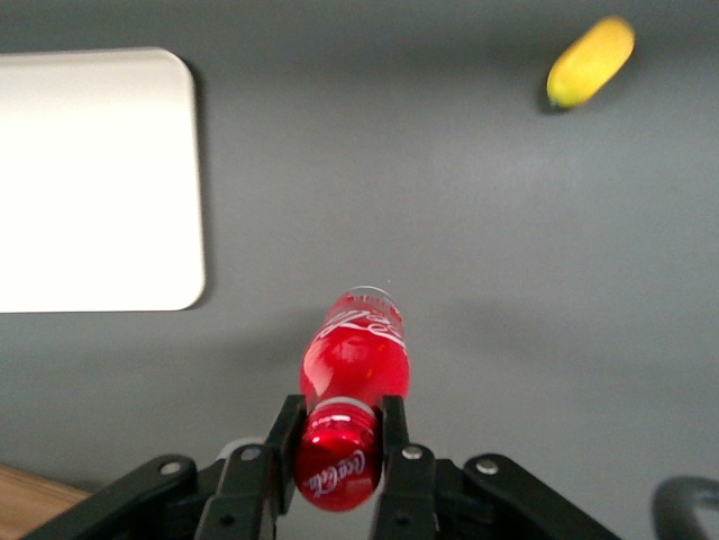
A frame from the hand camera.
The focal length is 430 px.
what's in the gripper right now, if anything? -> The gripper is holding a red Coca-Cola bottle.
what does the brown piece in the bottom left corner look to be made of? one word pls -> Wood
Judging from the image, how far is the spot at pixel (x=181, y=449) from the coke bottle located at (x=352, y=354) in centimetres? -> 39.6 cm.
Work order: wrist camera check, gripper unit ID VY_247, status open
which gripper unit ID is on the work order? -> The gripper unit ID is VY_247.
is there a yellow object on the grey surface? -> Yes, there's an elongated yellow object near the top right.
